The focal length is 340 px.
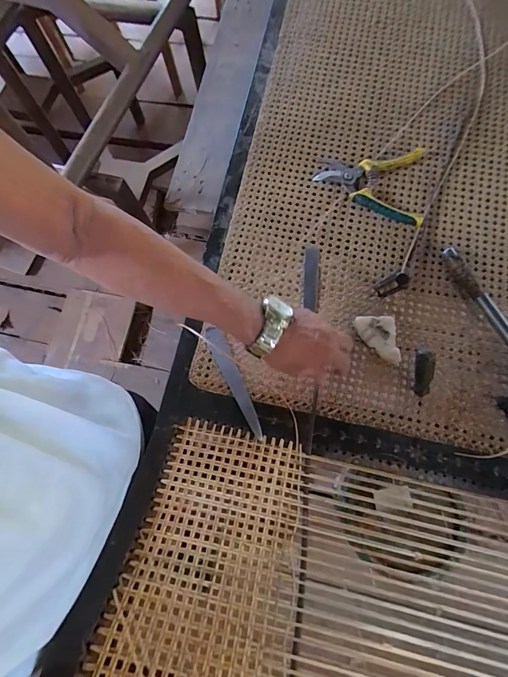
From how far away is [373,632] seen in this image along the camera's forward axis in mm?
368

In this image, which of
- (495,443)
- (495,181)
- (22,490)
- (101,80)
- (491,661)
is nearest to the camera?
(22,490)

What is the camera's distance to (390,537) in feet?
1.425

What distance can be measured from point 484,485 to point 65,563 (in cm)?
50.9

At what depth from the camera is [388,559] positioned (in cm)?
41.9

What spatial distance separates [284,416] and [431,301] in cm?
29.1

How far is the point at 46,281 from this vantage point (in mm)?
1482

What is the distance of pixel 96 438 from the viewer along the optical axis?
363 millimetres

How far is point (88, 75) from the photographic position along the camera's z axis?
1.676 metres

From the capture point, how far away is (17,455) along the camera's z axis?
248 millimetres

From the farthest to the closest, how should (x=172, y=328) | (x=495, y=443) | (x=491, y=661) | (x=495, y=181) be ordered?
1. (x=172, y=328)
2. (x=495, y=181)
3. (x=495, y=443)
4. (x=491, y=661)

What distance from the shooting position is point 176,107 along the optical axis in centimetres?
168.8

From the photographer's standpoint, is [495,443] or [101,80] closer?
[495,443]

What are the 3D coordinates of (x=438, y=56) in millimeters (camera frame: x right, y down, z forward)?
(339, -519, 633)

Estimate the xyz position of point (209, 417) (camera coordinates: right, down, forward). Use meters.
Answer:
(-0.066, 0.117, 0.509)

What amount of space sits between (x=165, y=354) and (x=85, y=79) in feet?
4.865

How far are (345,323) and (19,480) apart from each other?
1.452 ft

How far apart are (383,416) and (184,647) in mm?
359

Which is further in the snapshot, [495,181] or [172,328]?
[172,328]

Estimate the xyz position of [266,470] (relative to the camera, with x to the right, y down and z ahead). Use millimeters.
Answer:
(17, 181, 473)

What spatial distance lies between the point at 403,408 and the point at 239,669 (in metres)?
0.360

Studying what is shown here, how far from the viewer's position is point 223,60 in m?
0.767

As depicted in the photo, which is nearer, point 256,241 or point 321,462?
point 321,462
